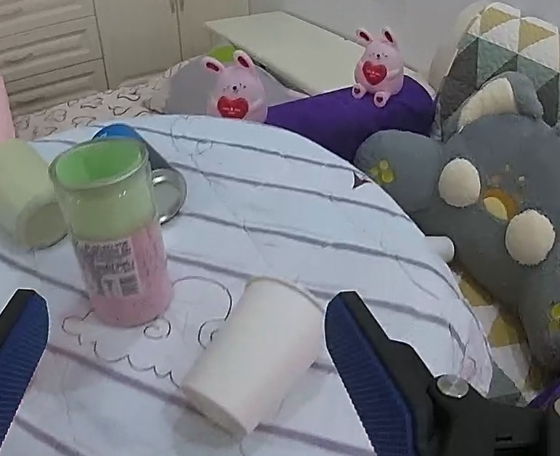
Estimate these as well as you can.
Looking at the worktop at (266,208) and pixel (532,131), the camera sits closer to the worktop at (266,208).
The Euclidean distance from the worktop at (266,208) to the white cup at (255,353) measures 21 centimeters.
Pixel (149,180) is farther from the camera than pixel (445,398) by 20 centimeters.
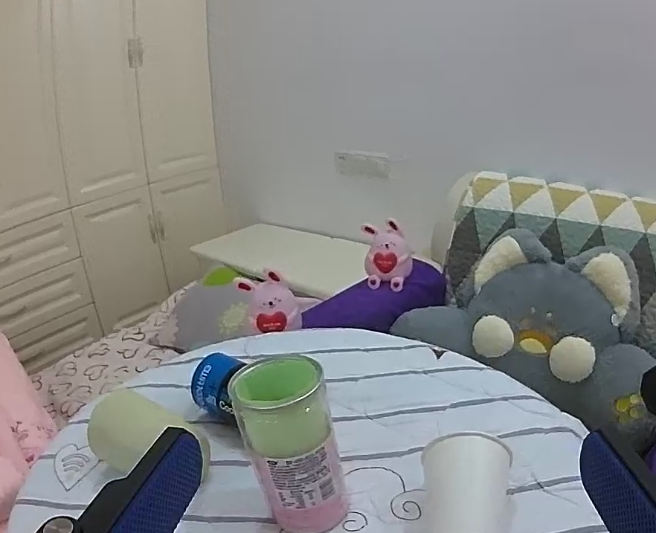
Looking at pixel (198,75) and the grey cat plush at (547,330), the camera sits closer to the grey cat plush at (547,330).
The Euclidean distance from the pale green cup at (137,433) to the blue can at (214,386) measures 10 centimeters.
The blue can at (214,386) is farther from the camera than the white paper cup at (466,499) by 17 centimeters.
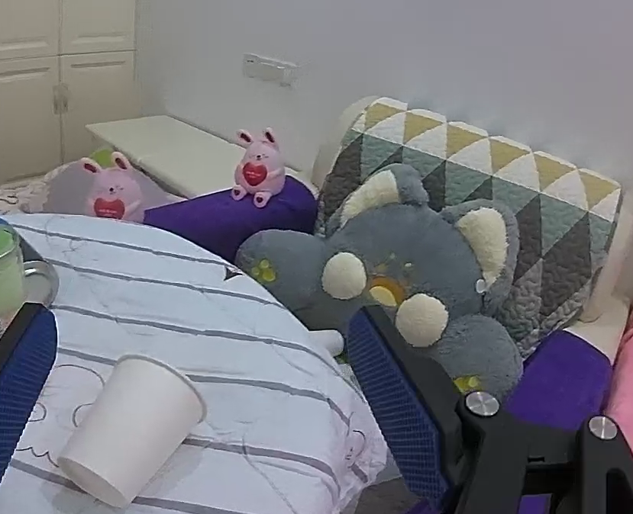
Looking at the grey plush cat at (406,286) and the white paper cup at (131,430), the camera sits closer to the white paper cup.
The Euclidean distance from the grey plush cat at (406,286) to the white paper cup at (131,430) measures 64 centimeters.
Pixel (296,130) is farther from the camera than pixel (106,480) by 123 centimeters.
